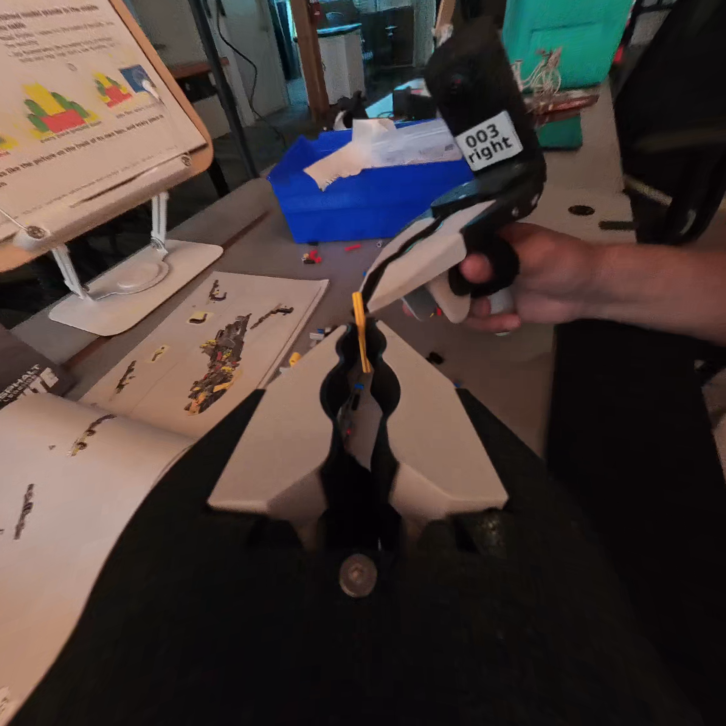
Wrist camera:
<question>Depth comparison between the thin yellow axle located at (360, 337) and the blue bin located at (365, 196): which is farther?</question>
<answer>the blue bin</answer>
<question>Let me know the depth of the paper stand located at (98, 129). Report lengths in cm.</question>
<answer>33.5 cm</answer>
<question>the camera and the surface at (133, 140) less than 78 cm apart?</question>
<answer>yes</answer>
